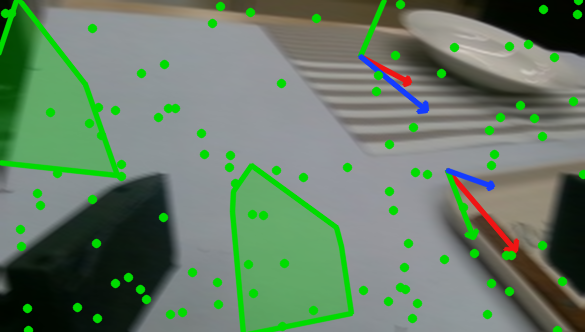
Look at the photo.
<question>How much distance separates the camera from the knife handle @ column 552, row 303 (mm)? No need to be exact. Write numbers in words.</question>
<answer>One hundred sixty-eight millimetres</answer>
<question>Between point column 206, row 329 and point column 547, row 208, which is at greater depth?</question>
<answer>Point column 547, row 208</answer>
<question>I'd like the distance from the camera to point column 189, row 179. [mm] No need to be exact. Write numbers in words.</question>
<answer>Two hundred thirteen millimetres</answer>
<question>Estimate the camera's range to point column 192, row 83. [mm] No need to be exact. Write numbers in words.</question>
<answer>Two hundred ninety-seven millimetres</answer>
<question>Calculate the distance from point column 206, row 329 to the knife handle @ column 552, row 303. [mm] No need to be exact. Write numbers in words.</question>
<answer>One hundred fifty-eight millimetres</answer>
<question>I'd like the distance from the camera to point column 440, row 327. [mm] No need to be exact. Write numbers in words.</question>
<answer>One hundred sixty-three millimetres</answer>
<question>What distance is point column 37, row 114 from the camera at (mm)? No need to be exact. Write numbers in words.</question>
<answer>Two hundred thirty-five millimetres</answer>
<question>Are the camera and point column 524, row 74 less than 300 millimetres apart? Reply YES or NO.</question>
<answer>NO</answer>
